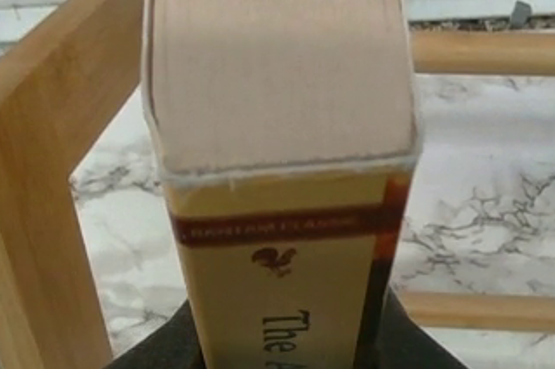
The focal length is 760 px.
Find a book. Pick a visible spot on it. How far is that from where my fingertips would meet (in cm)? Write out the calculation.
Where the fingertips would meet: at (296, 272), depth ≈ 14.9 cm
Book: at (277, 65), depth ≈ 6.0 cm
Forward = object depth - fingertip depth = 6.0 - 14.9 = -8.9 cm
Right of the fingertips ≈ 0.3 cm
Down from the fingertips ≈ -2.7 cm
Total distance = sqrt(forward^2 + right^2 + down^2) = sqrt((-8.9)^2 + 0.3^2 + (-2.7)^2) = 9.3 cm
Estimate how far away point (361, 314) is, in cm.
7.8
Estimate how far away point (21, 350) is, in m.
0.160
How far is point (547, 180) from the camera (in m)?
0.371
